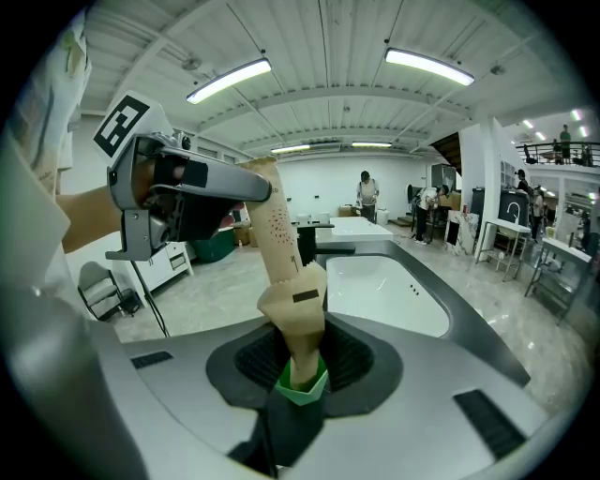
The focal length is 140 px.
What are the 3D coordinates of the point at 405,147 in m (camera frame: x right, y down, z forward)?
(3.889, -3.561, 4.067)

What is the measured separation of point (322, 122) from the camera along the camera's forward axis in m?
3.06

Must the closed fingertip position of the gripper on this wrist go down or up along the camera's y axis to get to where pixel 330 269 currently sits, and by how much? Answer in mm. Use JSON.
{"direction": "down", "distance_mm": 62}

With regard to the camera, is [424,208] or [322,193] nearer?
[424,208]

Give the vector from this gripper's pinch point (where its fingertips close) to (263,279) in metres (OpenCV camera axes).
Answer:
(-0.567, 0.515, 1.934)

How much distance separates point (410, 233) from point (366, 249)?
4.06 metres

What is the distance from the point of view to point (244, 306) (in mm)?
1502

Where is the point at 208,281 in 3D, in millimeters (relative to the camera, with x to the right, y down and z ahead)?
(-1520, 647, 2013)

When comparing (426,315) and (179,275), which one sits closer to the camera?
(426,315)

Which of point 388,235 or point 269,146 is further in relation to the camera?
point 269,146

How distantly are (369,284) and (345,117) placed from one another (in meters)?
4.06

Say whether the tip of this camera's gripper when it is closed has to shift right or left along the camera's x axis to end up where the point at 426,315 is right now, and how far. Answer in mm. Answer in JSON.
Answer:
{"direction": "right", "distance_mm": 348}

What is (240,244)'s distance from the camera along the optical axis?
366.3 centimetres

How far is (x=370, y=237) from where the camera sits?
5.478ft

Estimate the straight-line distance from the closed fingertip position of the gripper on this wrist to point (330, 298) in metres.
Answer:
0.39

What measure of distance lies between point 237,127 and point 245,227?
2.66 m

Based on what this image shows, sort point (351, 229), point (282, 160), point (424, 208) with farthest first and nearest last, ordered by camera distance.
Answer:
point (282, 160) > point (424, 208) > point (351, 229)

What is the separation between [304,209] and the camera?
536.5cm

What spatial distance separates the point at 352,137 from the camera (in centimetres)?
383.7

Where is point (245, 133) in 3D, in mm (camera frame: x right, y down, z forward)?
(-1612, -3055, 3268)

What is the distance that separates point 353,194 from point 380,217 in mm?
1312

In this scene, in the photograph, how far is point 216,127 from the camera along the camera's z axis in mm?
2333

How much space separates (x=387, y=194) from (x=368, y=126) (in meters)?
2.69

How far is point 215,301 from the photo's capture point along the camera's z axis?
5.130ft

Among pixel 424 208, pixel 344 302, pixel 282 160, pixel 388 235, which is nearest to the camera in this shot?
pixel 344 302

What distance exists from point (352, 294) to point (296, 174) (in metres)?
5.31

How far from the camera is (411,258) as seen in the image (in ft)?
1.74
